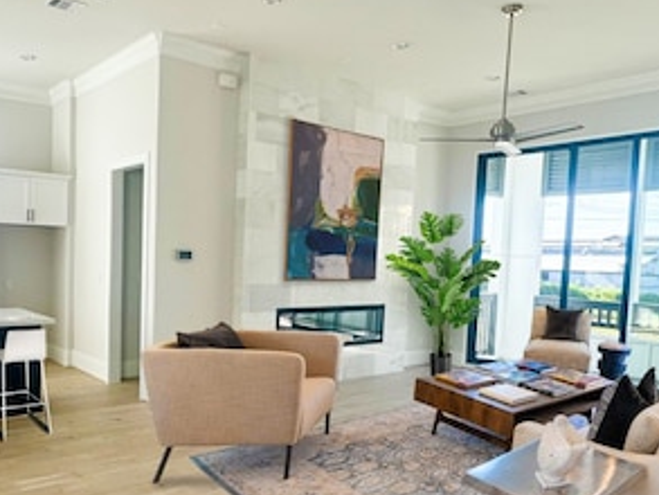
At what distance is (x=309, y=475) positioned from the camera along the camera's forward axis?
3535mm

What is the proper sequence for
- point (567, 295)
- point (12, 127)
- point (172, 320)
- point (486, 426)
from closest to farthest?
point (486, 426) → point (172, 320) → point (12, 127) → point (567, 295)

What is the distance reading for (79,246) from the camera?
19.7ft

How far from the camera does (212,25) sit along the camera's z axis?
492 cm

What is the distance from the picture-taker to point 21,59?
541 cm

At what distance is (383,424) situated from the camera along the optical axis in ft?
15.7

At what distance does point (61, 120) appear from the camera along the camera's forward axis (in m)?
6.34

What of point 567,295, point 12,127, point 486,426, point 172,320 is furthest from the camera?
point 567,295

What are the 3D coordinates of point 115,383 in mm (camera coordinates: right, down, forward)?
(-2213, 1406, 5415)

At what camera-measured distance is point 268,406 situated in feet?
11.1

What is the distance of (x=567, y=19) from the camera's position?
205 inches

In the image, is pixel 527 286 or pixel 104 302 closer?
pixel 104 302

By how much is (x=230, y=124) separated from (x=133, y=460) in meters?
3.41

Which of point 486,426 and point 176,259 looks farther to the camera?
point 176,259

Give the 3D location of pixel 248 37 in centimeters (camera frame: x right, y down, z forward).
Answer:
(-79, -186, 524)

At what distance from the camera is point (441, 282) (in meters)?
7.25

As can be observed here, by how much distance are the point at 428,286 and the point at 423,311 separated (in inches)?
15.9

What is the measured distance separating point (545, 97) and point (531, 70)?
0.98 metres

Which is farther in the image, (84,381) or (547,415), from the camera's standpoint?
(84,381)

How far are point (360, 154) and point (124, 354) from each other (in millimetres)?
3520

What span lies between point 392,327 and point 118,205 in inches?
146

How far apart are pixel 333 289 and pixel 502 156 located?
2969mm

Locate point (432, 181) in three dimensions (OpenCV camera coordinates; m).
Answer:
(1.25, -0.84, 8.24)
